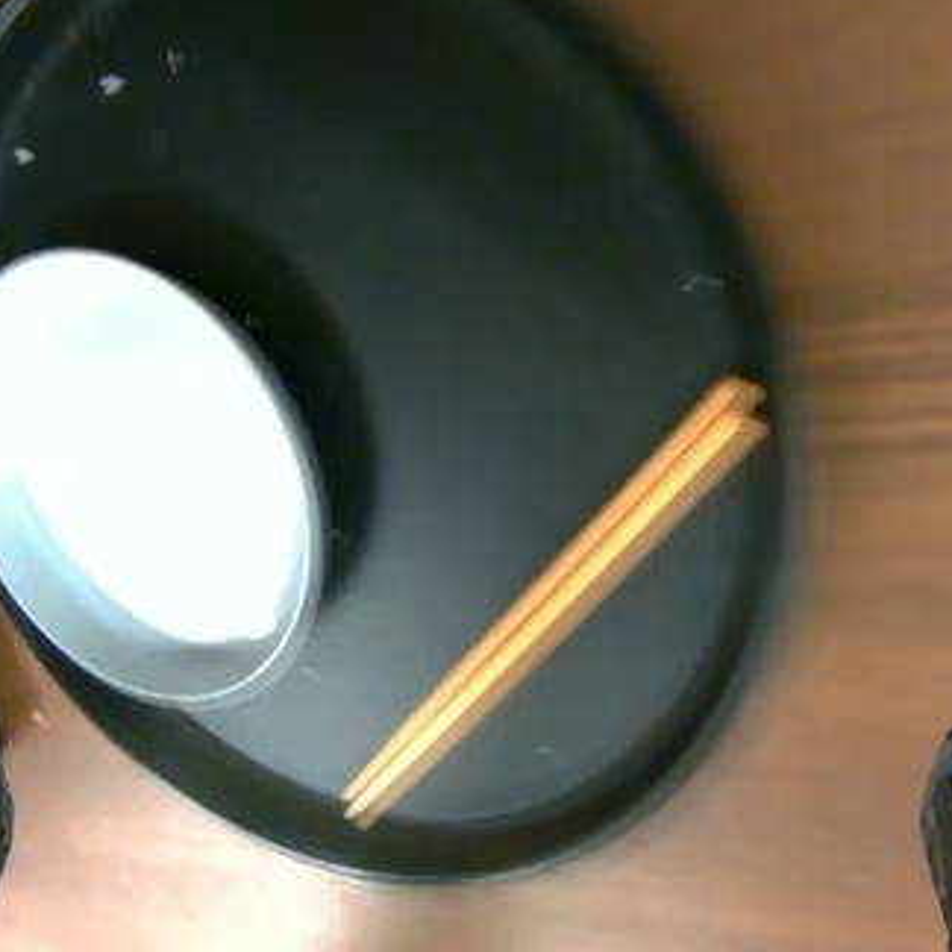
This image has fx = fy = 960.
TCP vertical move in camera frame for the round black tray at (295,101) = up
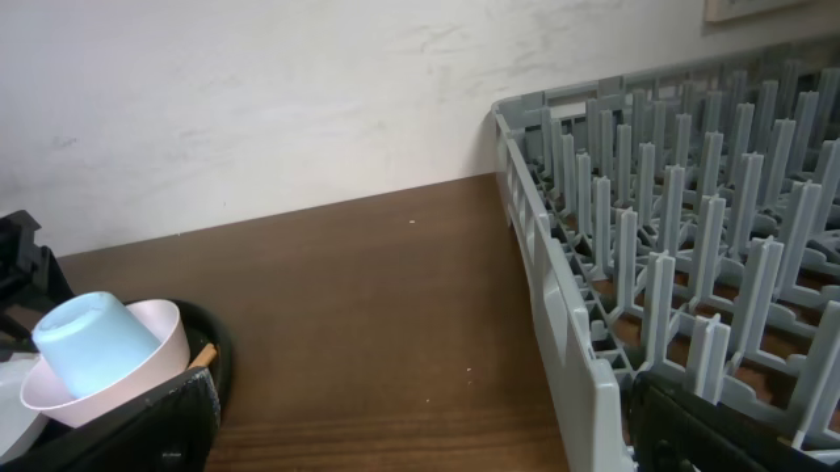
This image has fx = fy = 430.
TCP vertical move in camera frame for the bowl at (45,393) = down
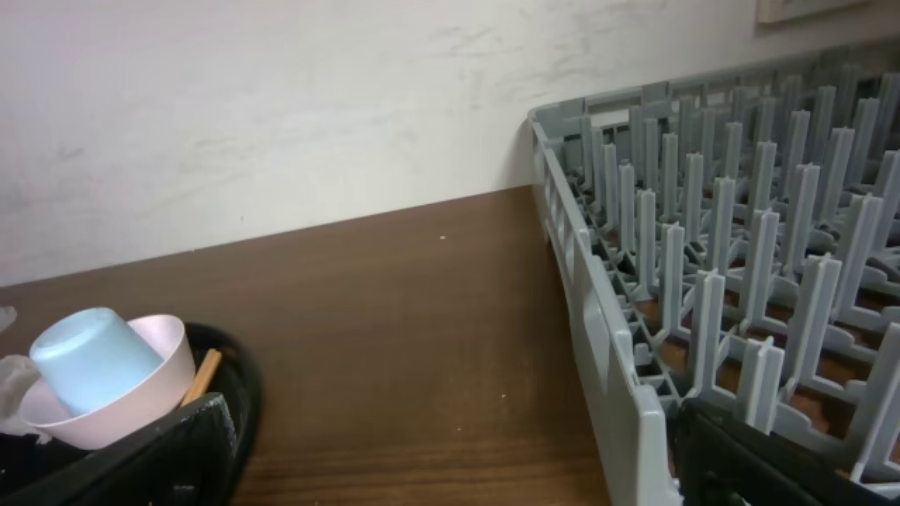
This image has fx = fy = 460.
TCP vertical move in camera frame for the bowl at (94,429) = down
